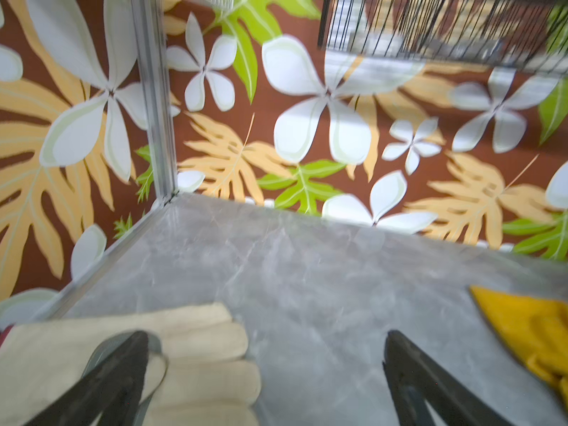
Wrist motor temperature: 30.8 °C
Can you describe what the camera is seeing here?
A grey surface sits in front of walls covered in a bold floral pattern, with white flowers and tan and green leaves on brown. A cream glove lies at the lower left, and something yellow is partly visible at the right edge. Dark gripper fingers reach in from the bottom, and part of a wire rack or basket shows at the top.
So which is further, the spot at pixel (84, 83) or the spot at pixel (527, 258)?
The spot at pixel (527, 258).
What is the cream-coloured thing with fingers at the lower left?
It's a glove lying on the grey surface.
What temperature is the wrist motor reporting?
30.8 °C
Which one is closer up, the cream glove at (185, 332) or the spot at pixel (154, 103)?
The cream glove at (185, 332).
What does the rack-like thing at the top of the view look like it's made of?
Thin metal wire
